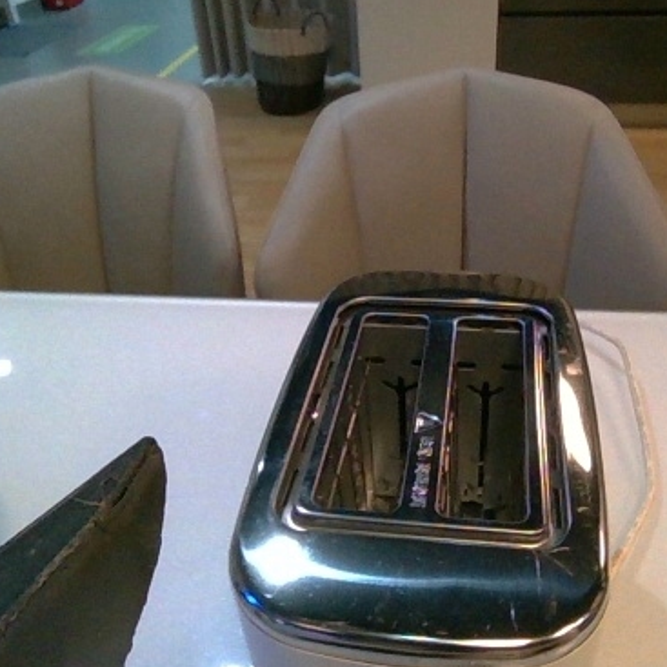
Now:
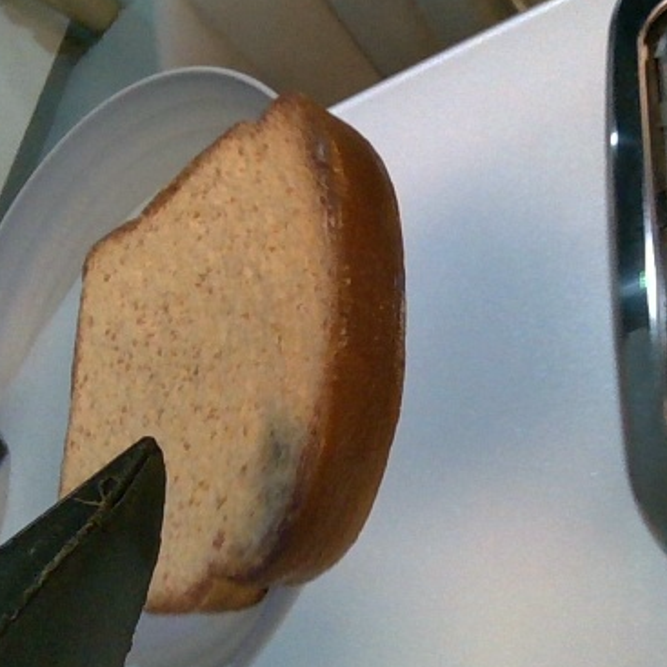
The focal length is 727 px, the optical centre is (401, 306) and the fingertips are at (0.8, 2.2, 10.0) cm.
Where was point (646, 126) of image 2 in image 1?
[322, 358]
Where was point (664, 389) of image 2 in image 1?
[277, 494]
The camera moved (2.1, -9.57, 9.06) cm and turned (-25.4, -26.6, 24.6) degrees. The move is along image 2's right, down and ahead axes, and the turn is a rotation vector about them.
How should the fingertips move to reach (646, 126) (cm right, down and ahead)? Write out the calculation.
Match in image 1: (322, 358)
Lens distortion: small
With the camera's turn undone = (322, 358) rotated by (25.4, 26.6, -24.6) degrees = (628, -28)
Parallax in y = -28 - 126 = -154 px
Pixels from centre = -28 - 306 = -334 px
Depth = (focal length * move down - pixels from centre * move ahead) / parallax = (727 * (-9.57) - (-334) * 9.06) / (-154) = (-6957.39 - (-3026.04)) / (-154) = -3931.35 / (-154) = 25.5 cm
Right of the camera = (x - centre x) * depth / focal length = (646 - 401) * 25.5 / 727 = 8.6 cm
Down from the camera = (y - centre y) * depth / focal length = (126 - 306) * 25.5 / 727 = -6.3 cm
Offset = (right, down, depth) - fingertips = (8.6, -6.3, 25.5) - (0.8, 2.2, 10.0) = (7.8, -8.5, 15.5) cm
Between the fingers? no
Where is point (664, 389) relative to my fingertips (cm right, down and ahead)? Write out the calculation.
Match in image 1: (277, 494)
Lens distortion: small
With the camera's turn undone = (277, 494) rotated by (25.4, 26.6, -24.6) degrees = (638, 131)
Parallax in y = 131 - 389 = -258 px
Pixels from centre = 131 - 306 = -175 px
Depth = (focal length * move down - pixels from centre * move ahead) / parallax = (727 * (-9.57) - (-175) * 9.06) / (-258) = (-6957.39 - (-1585.5)) / (-258) = -5371.89 / (-258) = 20.8 cm
Right of the camera = (x - centre x) * depth / focal length = (664 - 401) * 20.8 / 727 = 7.5 cm
Down from the camera = (y - centre y) * depth / focal length = (389 - 306) * 20.8 / 727 = 2.4 cm
Offset = (right, down, depth) - fingertips = (7.5, 2.4, 20.8) - (0.8, 2.2, 10.0) = (6.7, 0.2, 10.8) cm
Between the fingers? no
